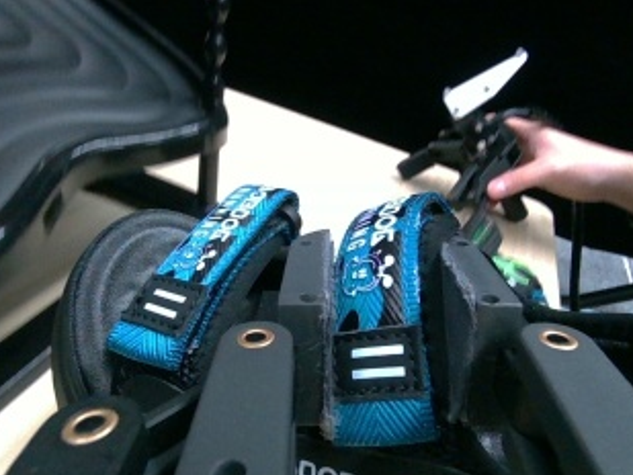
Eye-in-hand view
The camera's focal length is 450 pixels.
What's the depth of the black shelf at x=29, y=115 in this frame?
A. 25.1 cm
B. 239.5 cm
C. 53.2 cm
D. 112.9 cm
A. 25.1 cm
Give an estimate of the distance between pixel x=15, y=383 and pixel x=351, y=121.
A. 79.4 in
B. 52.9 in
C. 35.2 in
B. 52.9 in
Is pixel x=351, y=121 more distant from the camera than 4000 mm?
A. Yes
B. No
B. No
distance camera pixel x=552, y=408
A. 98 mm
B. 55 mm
B. 55 mm
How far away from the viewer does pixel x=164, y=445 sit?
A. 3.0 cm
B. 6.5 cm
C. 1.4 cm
B. 6.5 cm
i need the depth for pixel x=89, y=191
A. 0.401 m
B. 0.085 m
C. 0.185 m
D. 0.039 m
A. 0.401 m
